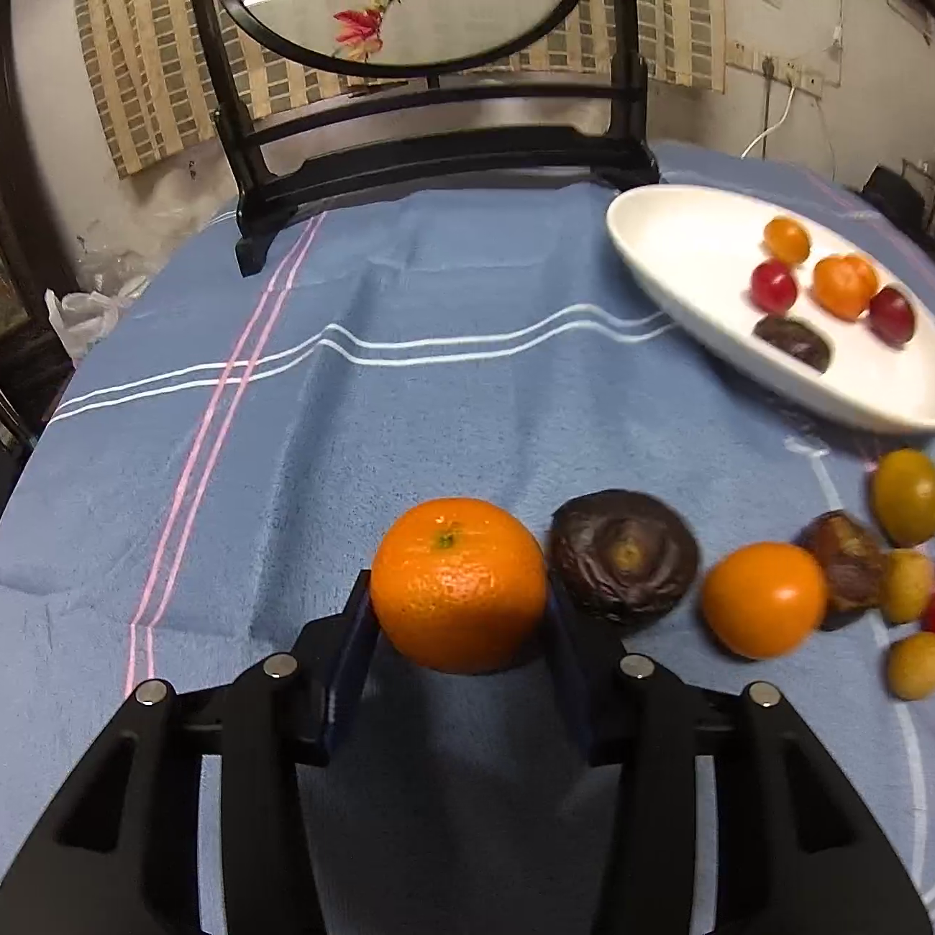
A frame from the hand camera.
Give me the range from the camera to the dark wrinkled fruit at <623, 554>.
11.4 centimeters
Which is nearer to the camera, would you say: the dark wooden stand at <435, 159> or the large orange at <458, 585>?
The large orange
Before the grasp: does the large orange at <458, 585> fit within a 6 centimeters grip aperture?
Yes
